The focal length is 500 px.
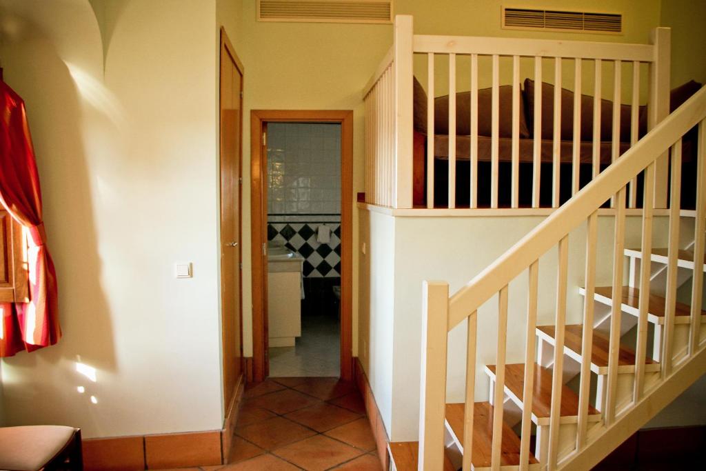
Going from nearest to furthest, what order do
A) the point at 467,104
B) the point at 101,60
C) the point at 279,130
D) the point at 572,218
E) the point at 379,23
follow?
the point at 572,218 < the point at 101,60 < the point at 467,104 < the point at 379,23 < the point at 279,130

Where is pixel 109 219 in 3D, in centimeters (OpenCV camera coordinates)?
(-129, -8, 263)

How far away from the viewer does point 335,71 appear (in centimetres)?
385

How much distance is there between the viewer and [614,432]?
1979 millimetres

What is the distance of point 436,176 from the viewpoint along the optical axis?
9.84 feet

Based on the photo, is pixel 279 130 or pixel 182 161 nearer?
pixel 182 161

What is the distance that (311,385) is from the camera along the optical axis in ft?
12.9

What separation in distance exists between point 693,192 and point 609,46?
1062 millimetres

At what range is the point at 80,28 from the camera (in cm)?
248

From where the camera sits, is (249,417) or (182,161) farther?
(249,417)

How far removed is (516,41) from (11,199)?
2.54 metres

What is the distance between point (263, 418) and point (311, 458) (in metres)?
0.64

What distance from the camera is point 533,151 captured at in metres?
2.69

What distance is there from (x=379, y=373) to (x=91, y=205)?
187 centimetres

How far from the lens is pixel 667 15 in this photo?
3963 millimetres

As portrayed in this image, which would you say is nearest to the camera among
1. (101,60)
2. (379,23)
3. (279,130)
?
(101,60)

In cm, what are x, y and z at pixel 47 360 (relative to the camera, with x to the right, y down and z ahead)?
(-163, 67, 265)

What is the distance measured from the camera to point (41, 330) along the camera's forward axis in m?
2.47

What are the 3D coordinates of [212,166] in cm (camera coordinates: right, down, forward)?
(-76, -37, 267)

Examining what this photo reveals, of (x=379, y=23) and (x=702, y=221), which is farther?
(x=379, y=23)

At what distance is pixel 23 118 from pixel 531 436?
3.03 m

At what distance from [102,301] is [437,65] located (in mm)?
2866

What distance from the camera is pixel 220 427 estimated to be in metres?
2.80
